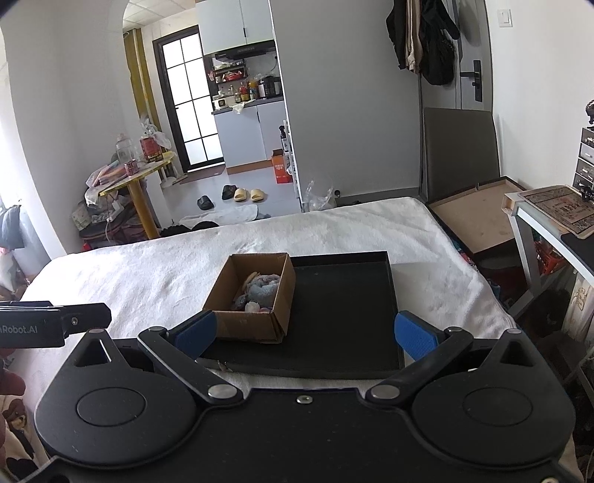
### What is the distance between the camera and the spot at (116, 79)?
1222 mm

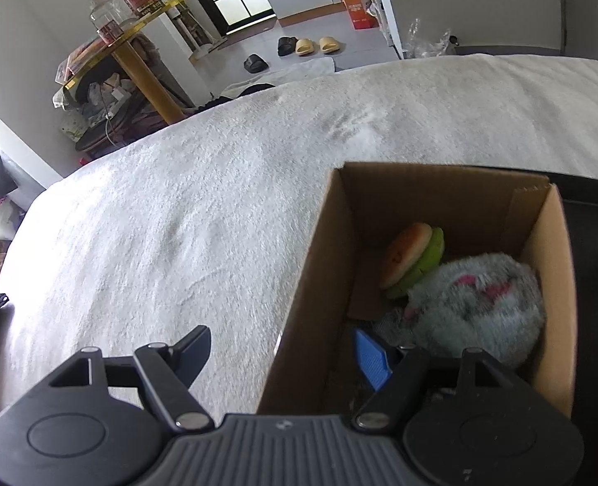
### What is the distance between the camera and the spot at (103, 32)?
533 mm

